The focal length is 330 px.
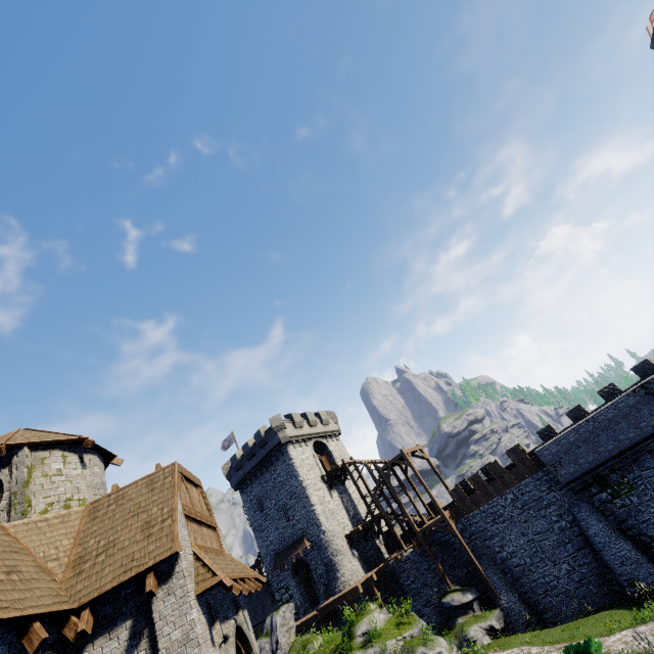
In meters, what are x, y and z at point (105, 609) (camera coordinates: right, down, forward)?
(-5.72, 7.31, 8.46)

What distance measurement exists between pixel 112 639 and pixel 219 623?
2666mm

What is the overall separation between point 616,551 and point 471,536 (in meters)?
9.34

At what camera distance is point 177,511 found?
10.0 m

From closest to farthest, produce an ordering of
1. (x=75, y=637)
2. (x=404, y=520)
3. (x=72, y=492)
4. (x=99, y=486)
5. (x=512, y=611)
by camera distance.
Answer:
(x=75, y=637) → (x=72, y=492) → (x=99, y=486) → (x=512, y=611) → (x=404, y=520)

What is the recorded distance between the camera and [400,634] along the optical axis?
13133 millimetres

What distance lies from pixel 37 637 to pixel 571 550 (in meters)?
29.5

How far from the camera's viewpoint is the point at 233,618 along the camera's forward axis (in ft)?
34.2

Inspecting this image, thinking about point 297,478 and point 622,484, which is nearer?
point 622,484

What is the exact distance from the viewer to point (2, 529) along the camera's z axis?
30.7ft

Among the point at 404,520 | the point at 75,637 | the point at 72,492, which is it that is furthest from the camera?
the point at 404,520

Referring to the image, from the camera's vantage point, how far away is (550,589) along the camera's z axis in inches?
910

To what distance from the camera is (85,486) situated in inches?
483

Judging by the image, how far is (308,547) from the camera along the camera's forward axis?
30.7 meters

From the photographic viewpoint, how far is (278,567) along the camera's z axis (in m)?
33.1

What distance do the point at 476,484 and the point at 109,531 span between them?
86.4 feet

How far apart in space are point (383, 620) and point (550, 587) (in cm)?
1708

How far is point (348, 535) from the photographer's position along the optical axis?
3086cm

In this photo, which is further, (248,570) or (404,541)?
(404,541)

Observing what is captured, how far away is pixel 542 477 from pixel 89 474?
28.4 meters

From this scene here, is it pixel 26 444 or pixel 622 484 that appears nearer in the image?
pixel 26 444

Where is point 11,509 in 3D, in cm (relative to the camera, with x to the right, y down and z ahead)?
(-1001, 579, 1038)

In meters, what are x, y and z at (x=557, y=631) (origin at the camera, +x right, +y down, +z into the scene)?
(14.23, 18.77, 20.19)
